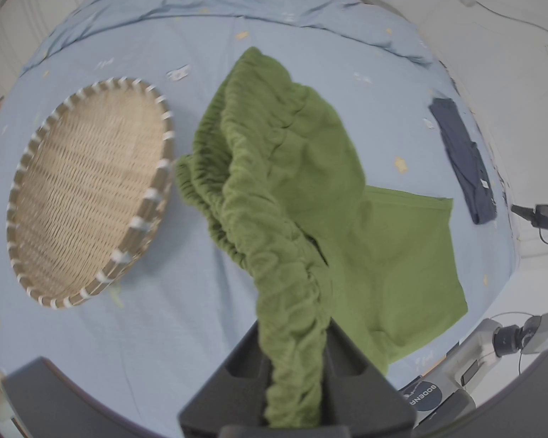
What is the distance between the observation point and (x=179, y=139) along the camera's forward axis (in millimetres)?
237

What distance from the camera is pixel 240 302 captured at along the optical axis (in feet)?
0.706

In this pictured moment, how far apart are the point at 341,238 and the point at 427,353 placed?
0.348 m

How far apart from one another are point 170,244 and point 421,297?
334mm

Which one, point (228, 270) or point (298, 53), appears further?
point (298, 53)

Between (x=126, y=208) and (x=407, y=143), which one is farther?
(x=407, y=143)

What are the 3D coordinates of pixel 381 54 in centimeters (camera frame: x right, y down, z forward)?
(33.9, -54.5, 40.4)

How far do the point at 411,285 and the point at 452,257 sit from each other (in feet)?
0.407

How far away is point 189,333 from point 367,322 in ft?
0.682

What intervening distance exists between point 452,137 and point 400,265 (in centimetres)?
51.3

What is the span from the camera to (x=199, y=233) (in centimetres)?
22.2

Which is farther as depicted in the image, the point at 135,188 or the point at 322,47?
the point at 322,47

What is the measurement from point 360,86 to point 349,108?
0.104m

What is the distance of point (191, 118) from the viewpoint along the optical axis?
0.808ft

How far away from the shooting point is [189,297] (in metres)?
0.206

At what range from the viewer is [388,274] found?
18.7 cm

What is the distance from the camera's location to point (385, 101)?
0.340 m

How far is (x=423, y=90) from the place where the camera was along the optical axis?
40.2 centimetres

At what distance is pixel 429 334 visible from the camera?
17.3 cm

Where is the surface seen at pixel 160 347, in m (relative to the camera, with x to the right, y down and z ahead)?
(-0.146, 0.161, 0.186)

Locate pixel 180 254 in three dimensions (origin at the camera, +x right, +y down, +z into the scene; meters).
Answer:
(-0.115, 0.043, 0.214)
